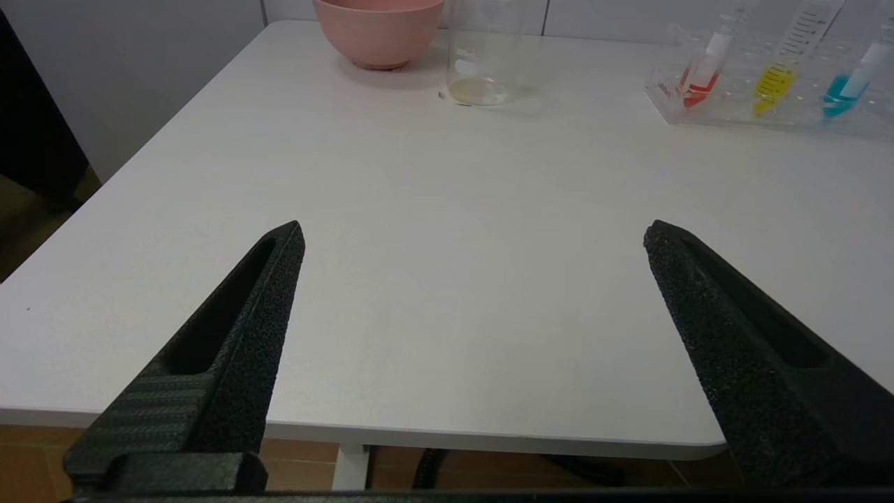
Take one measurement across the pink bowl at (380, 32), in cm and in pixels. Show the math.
True span ≈ 12.0 cm
Edge pixels: (325, 34), (434, 34)
Span in pixels = 434 − 325 = 109 px
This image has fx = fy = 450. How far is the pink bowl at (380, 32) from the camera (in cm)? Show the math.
Depth = focal length × true span ÷ span in pixels = 450 × 12.0 ÷ 109 = 49.5 cm
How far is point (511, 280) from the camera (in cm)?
29.3
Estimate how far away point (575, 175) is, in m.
0.378
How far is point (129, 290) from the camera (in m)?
0.274
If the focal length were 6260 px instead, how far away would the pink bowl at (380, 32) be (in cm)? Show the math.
Depth = focal length × true span ÷ span in pixels = 6260 × 12.0 ÷ 109 = 689.2 cm
